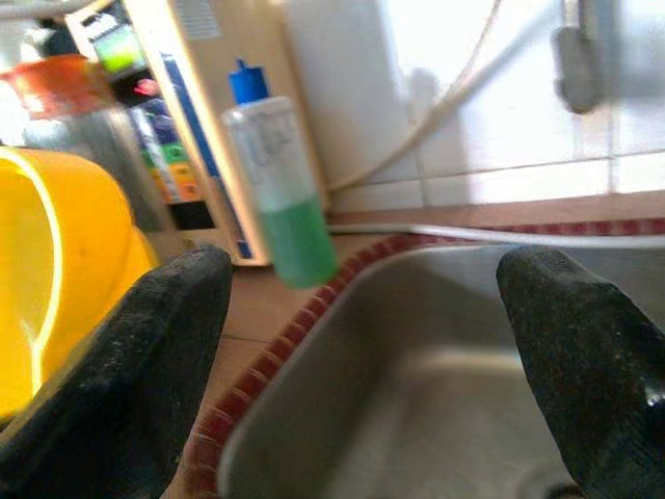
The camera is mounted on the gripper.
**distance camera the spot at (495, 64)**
Looks like 41.3 cm.

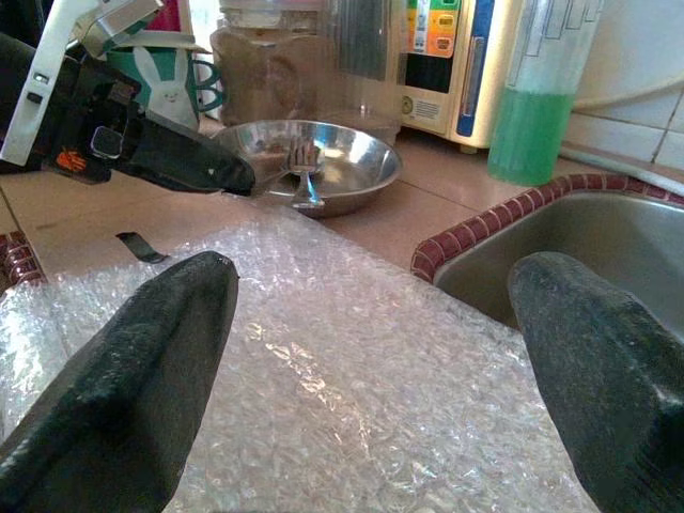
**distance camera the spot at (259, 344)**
Looks like 18.1 cm.

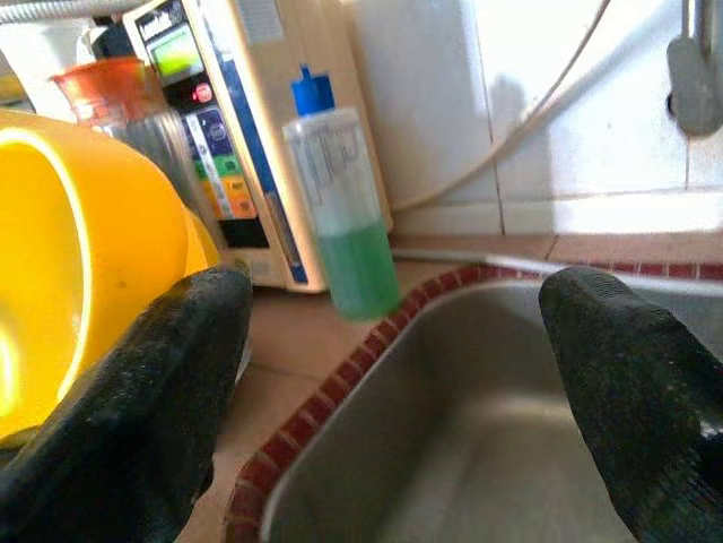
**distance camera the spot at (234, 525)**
Looks like 23.8 cm.

